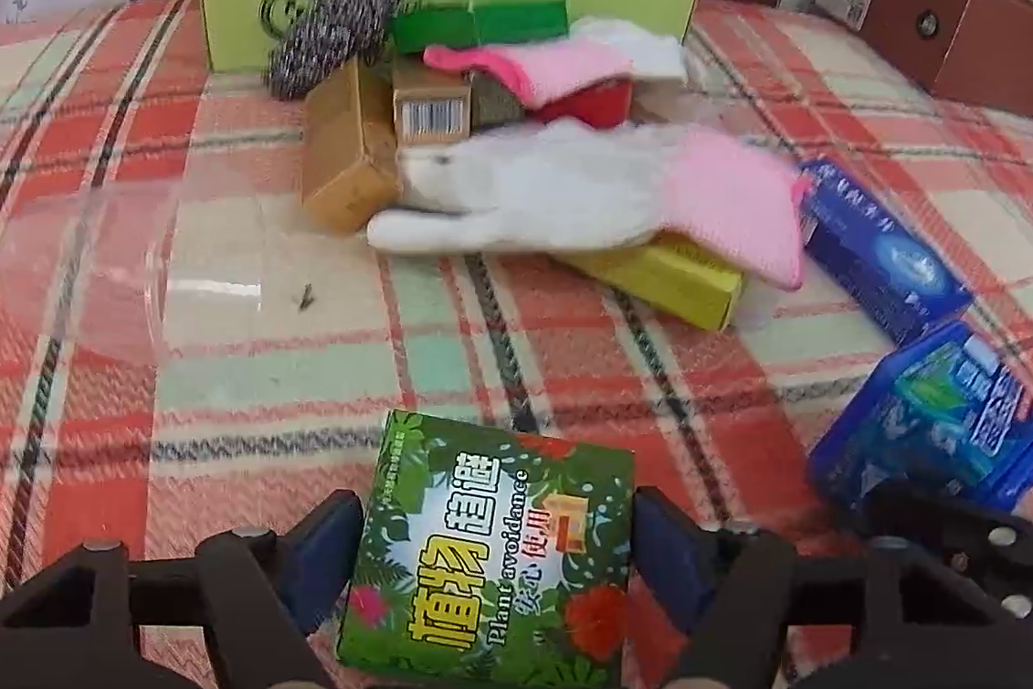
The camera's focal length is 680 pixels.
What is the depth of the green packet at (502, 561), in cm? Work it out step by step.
Real span: about 5.6 cm
Edge pixels: (361, 536), (625, 584)
Span in pixels = sqrt((625 - 361)^2 + (584 - 536)^2) = 268 px
Distance = focal length * real span / span in pixels = 680 * 5.6 / 268 = 14.2 cm
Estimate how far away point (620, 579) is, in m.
0.135
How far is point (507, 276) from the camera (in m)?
0.246
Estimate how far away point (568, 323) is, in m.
0.235
